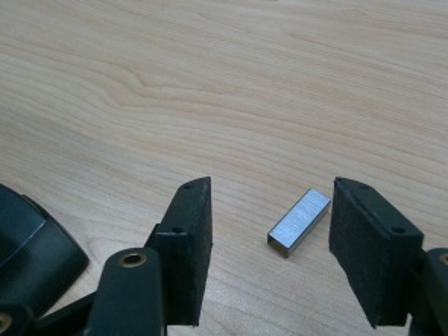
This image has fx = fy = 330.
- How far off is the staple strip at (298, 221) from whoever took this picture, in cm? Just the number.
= 15.7
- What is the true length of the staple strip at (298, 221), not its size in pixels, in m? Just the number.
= 0.036
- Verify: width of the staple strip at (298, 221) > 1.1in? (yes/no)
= No
